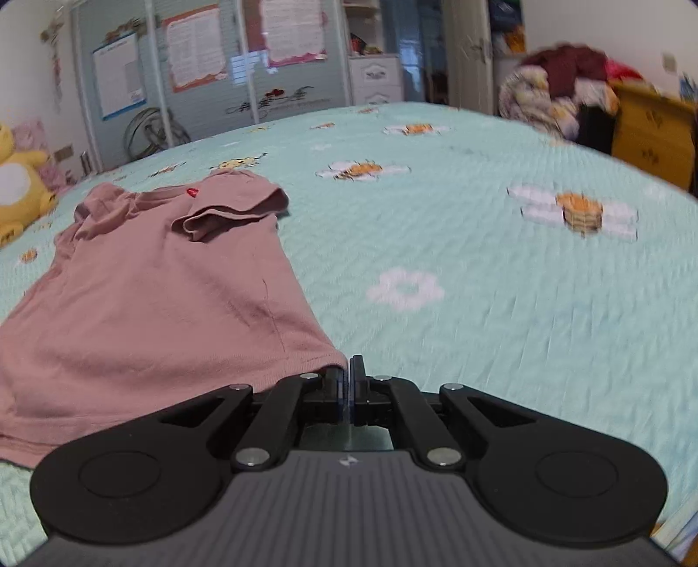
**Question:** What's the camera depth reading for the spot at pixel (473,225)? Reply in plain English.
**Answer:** Looks like 0.304 metres.

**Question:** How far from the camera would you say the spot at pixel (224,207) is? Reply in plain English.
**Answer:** 0.321 metres, roughly.

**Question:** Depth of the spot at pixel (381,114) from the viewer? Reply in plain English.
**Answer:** Somewhere near 1.054 metres.

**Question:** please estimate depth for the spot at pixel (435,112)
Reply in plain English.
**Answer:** Close to 1.025 metres.

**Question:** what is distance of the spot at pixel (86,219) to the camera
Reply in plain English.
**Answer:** The depth is 0.404 metres.

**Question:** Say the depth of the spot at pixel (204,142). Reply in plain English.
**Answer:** 1.156 metres.

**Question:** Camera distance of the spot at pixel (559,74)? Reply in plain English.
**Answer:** That's 0.966 metres.

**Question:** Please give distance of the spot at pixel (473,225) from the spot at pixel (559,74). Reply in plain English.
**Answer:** 1.328 metres

